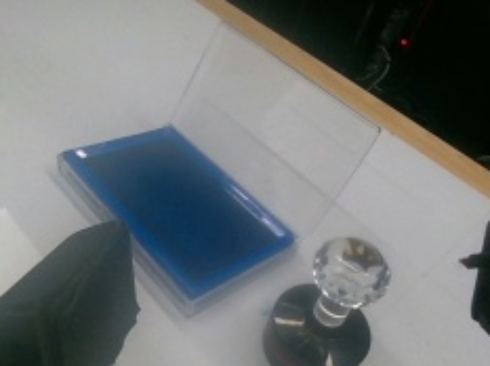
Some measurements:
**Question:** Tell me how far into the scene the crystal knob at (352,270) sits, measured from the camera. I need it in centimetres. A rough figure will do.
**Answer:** It's 20 centimetres away.

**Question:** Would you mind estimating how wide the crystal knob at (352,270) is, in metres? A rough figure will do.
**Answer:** 0.03 metres

